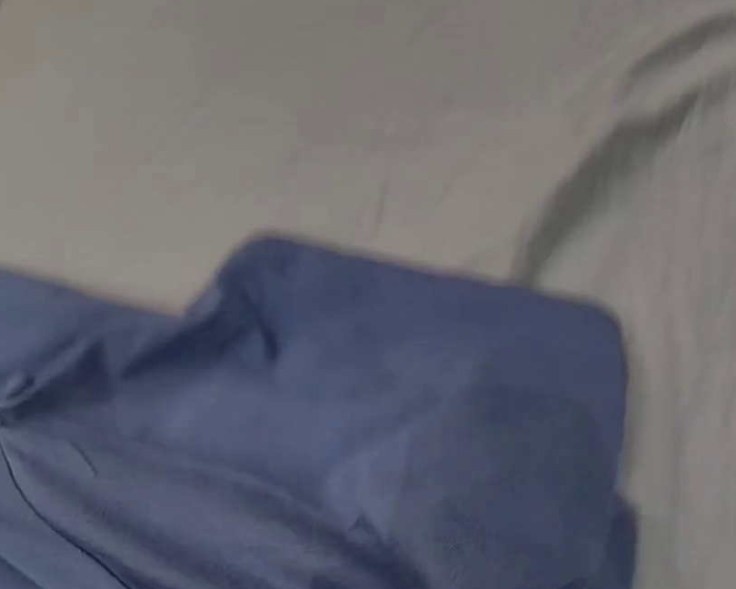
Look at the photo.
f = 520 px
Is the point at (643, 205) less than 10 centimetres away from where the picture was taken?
no

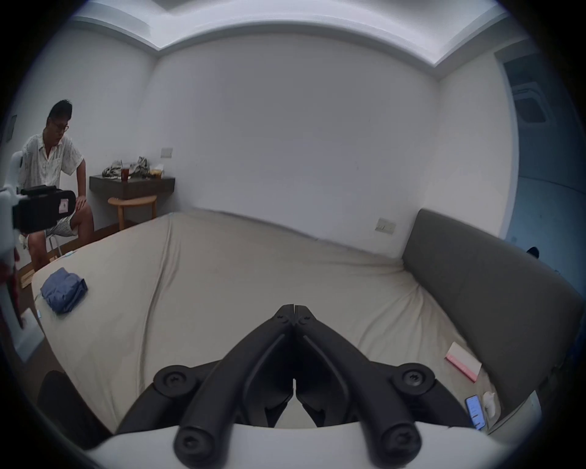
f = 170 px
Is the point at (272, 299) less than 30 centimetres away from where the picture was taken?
no

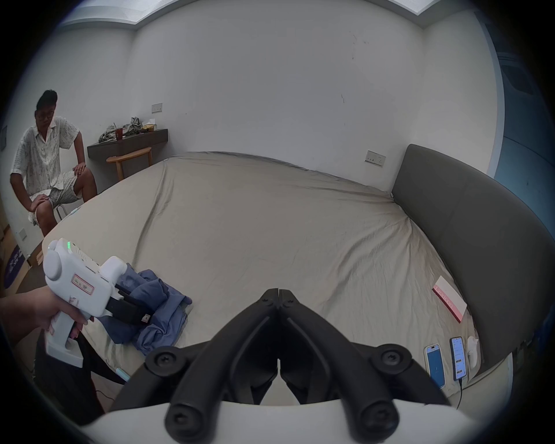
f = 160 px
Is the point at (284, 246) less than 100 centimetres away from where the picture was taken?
yes

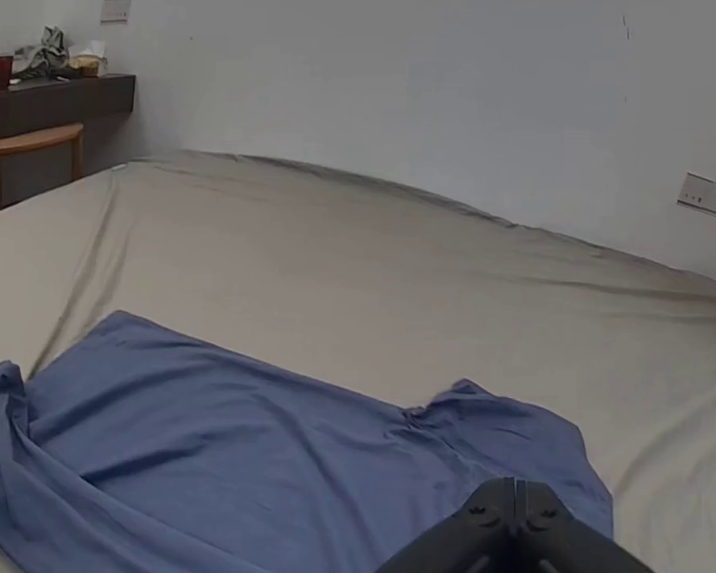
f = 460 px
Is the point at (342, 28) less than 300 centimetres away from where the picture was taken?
yes

